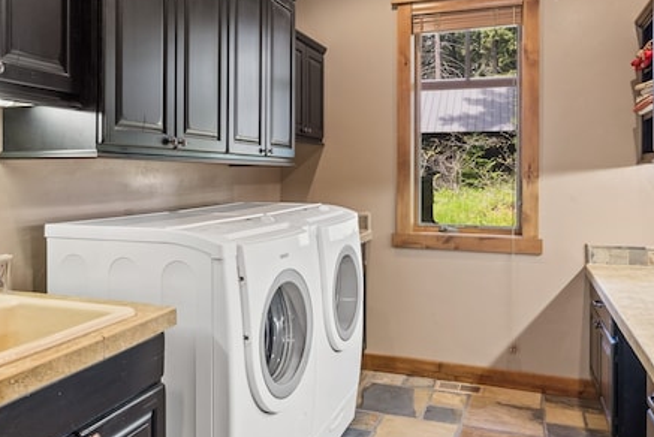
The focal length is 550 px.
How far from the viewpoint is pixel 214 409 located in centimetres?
169

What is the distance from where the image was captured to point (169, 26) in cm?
206

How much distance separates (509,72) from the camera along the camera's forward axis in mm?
3508

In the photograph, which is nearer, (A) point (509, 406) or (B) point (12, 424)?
(B) point (12, 424)

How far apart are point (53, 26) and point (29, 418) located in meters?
1.10

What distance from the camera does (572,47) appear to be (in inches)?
130

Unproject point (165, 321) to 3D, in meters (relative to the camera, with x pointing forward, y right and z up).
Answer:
(1.59, -0.47, -0.29)

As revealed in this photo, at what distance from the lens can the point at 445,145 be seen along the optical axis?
367 centimetres

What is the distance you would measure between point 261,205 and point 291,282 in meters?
1.06

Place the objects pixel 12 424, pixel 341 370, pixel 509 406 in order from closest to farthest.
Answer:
1. pixel 12 424
2. pixel 341 370
3. pixel 509 406

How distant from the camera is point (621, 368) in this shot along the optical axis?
2.44 metres

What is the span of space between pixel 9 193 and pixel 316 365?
4.37ft

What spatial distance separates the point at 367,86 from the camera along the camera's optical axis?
374 cm

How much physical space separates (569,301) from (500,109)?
127 cm

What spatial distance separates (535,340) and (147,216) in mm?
2515

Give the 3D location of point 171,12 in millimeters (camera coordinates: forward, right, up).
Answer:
(2067, -595, 786)

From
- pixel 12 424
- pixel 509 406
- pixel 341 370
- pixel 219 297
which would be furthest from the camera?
pixel 509 406

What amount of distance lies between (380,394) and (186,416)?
74.1 inches

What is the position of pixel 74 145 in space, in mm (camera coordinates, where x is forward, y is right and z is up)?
(1769, -823, 237)

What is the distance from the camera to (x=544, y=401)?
333 centimetres

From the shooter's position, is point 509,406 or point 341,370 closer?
point 341,370

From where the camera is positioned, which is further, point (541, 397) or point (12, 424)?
point (541, 397)

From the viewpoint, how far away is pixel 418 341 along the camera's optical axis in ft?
12.2
